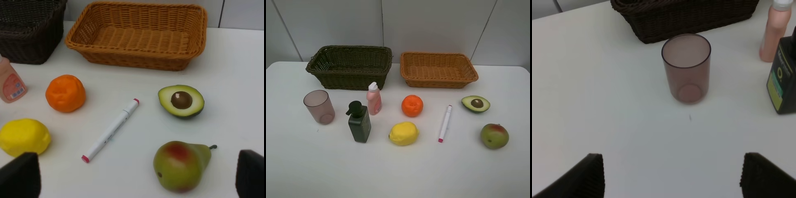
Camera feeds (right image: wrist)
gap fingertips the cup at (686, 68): 20.9cm.
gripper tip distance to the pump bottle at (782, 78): 25.5cm.
